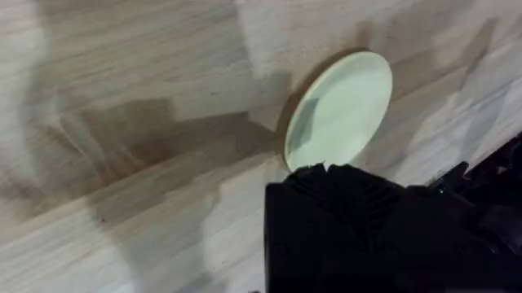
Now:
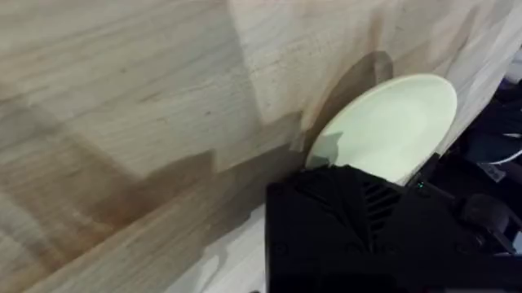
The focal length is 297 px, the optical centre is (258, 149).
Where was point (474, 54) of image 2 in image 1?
[502, 64]
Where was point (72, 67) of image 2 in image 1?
[128, 57]
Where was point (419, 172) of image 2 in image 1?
[442, 178]
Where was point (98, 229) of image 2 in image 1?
[135, 162]
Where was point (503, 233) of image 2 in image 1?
[519, 247]
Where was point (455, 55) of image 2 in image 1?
[472, 64]
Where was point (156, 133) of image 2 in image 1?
[176, 103]
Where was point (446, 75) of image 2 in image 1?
[462, 85]
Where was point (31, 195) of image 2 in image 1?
[99, 131]
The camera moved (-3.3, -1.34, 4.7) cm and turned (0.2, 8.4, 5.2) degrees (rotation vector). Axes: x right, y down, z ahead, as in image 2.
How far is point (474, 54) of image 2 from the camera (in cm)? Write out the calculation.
In image 1: (502, 64)
Lens distortion: small
Corrected for the turn = (502, 64) rotated by (-0.2, -8.4, -5.2) degrees = (429, 56)
Shift in x = 429 - 474 = -45 px
Pixels from centre = 429 - 258 = 171 px
Depth = (focal length × move right - pixels from centre × move ahead) / shift = (297 × (-3.3) - 171 × 4.7) / (-45) = (-980.1 - 803.7) / (-45) = -1783.8 / (-45) = 39.6 cm
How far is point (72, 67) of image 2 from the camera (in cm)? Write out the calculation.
In image 1: (128, 57)
Lens distortion: small
Corrected for the turn = (128, 57) rotated by (-0.2, -8.4, -5.2) degrees = (64, 66)
Shift in x = 64 - 72 = -8 px, too small to triangulate
Depth ≈ 7.7 cm
